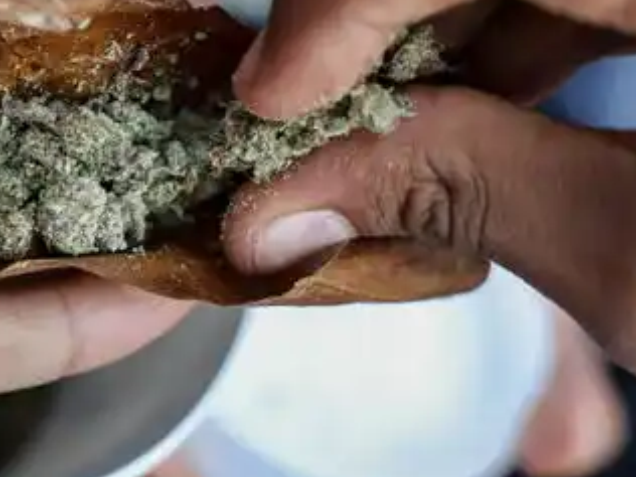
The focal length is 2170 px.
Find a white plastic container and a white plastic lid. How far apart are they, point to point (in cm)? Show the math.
White plastic container: at (13, 449), depth ~ 34.4 cm
White plastic lid: at (377, 409), depth ~ 41.8 cm
Gap across the image ~ 6.9 cm
Depth gap = 41.8 - 34.4 = 7.4 cm
Straight-line distance = sqrt(gap across the image**2 + depth gap**2) = sqrt(6.9**2 + 7.4**2) = 10.1 cm
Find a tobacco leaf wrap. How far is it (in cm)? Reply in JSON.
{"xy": [83, 65], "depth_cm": 29.8}
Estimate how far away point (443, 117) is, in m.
0.294
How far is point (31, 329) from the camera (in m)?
0.319
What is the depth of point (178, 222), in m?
0.307
